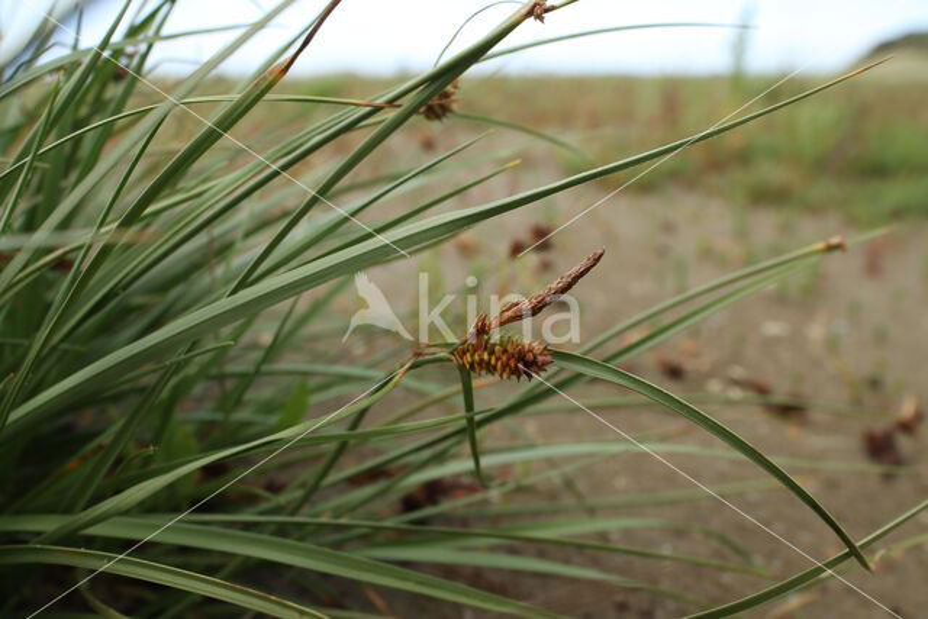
1. What's the z-distance of the brown spikelet at [532, 300] from the camera in mm?
174 millimeters
2. Looking at this picture, how long is the brown spikelet at [532, 300] in mm?
22 millimeters
3. Camera-to-sunlit grass blade at [706, 425] range in mm?
187 millimeters
